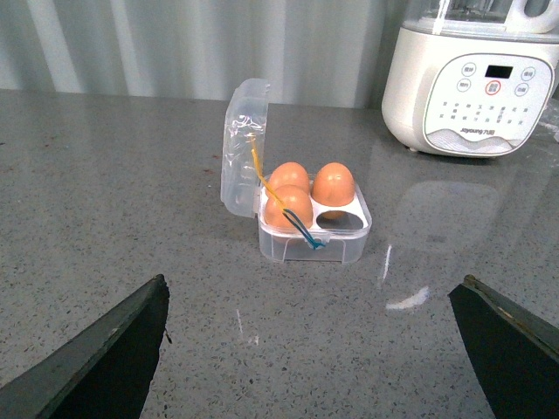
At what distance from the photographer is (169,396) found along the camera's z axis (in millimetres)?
201

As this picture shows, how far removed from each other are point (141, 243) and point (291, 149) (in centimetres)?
28.3

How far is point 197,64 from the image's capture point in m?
0.698

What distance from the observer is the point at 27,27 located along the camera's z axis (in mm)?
666

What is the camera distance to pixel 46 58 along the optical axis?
69.6cm

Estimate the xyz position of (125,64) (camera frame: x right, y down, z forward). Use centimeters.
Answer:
(-31.0, -30.5, 69.9)

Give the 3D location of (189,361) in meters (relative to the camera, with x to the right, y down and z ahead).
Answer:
(-0.057, 0.093, 0.220)

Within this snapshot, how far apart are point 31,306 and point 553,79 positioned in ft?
1.979

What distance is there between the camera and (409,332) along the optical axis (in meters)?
0.248

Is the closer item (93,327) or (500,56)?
(93,327)

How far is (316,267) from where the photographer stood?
302 millimetres

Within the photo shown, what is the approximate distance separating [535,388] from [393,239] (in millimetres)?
276

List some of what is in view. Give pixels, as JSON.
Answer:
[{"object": "clear lid", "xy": [241, 143]}]

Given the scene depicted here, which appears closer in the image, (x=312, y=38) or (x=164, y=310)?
(x=164, y=310)

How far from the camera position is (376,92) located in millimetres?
720

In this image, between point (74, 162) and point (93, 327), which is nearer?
point (93, 327)

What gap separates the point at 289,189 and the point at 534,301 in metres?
0.218

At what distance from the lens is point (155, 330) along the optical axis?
91 millimetres
